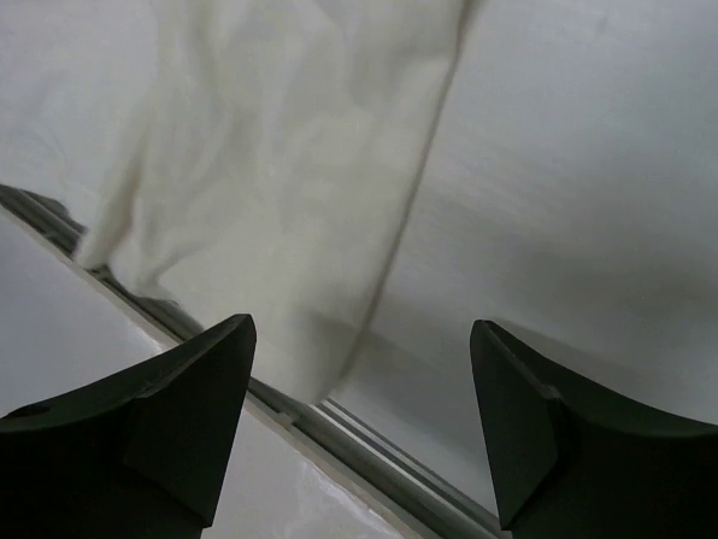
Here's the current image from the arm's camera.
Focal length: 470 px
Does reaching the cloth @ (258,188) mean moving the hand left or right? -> Hmm, left.
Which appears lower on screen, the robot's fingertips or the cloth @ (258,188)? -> In the camera image, the robot's fingertips appear lower than the cloth @ (258,188).
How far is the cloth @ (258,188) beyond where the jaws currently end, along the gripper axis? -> 2.7 in from the fingertips.
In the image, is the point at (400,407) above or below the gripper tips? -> In the image, the point at (400,407) is below the gripper tips.
